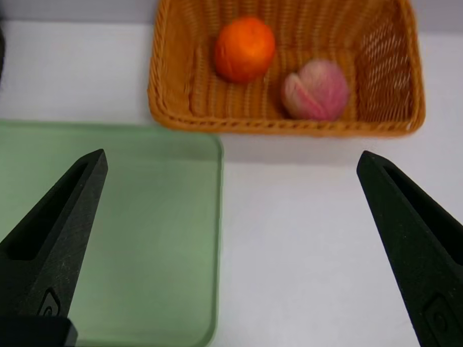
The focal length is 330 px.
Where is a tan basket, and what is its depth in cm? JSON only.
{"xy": [351, 28], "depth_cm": 42.4}
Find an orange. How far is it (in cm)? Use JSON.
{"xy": [246, 43], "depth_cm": 37.4}
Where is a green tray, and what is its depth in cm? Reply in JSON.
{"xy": [145, 303], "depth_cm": 37.8}
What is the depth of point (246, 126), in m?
0.340
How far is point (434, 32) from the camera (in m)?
0.468
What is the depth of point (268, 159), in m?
0.424
